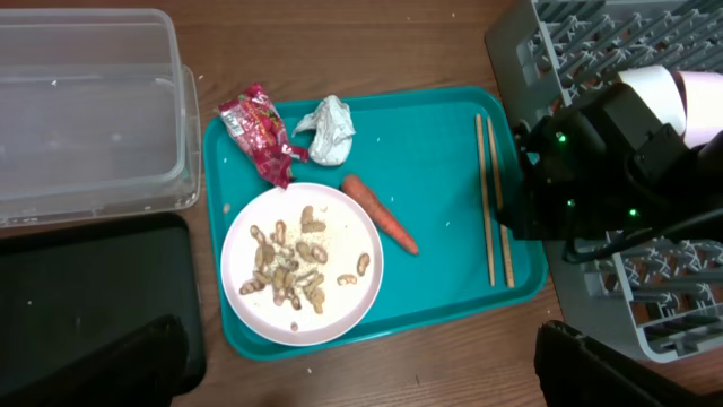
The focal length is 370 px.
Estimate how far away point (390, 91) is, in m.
0.519
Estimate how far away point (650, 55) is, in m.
0.577
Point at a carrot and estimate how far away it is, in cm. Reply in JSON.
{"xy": [355, 188], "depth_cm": 44.9}
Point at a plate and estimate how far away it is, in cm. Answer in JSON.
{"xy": [350, 239], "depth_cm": 45.3}
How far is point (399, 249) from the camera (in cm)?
46.8
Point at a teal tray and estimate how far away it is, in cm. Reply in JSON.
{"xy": [415, 159], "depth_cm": 50.0}
